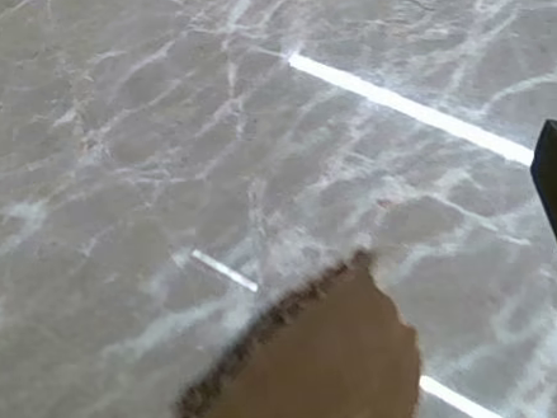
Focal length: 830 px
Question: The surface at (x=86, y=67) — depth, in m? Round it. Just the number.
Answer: 0.28

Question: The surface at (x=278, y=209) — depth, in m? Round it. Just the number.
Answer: 0.23

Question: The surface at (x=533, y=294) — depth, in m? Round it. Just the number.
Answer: 0.22

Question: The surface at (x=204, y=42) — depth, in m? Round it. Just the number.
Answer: 0.29

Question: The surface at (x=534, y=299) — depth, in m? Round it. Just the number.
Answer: 0.21

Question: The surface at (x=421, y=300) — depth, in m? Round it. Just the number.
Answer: 0.21

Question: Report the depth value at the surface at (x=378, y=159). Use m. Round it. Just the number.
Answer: 0.25

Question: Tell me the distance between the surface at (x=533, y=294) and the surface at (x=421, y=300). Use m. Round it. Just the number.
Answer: 0.03

